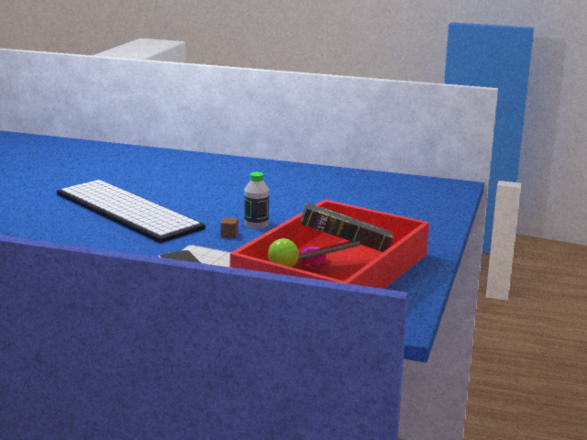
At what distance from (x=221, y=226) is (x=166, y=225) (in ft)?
0.425

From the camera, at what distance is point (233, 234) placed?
207.5cm

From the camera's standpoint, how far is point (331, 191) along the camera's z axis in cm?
239.5

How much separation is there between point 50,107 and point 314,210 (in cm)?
123.5

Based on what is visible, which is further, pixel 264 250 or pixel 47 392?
pixel 264 250

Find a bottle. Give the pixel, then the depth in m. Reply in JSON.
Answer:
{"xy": [256, 203], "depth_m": 2.112}

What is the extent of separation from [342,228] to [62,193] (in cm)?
78.8

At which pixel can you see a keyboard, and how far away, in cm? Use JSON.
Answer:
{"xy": [131, 211], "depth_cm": 218.0}

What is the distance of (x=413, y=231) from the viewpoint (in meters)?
1.931

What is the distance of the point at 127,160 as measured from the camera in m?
2.609

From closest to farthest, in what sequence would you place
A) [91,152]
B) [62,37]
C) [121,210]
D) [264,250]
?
[264,250], [121,210], [91,152], [62,37]

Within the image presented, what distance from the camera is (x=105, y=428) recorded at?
1.401 metres

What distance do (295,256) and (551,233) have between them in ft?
9.411

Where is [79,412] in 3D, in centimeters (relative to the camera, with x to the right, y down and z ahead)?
(-32.8, 29.4, 140.5)

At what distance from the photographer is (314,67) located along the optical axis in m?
4.617

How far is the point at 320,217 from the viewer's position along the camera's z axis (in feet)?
6.250

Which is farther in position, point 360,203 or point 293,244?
point 360,203

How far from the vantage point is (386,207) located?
89.98 inches

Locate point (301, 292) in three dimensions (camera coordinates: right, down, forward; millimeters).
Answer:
(10, 97, 1222)
